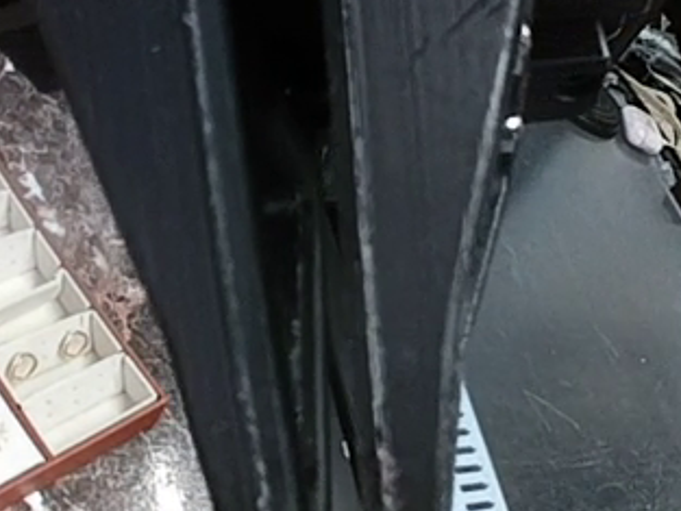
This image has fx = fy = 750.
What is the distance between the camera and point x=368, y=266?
approx. 0.067 metres
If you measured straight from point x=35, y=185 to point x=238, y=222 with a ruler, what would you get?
approx. 0.332 metres
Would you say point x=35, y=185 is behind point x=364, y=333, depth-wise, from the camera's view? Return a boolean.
true
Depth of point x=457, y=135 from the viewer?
approx. 0.065 metres
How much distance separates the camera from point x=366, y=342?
approx. 0.068 metres
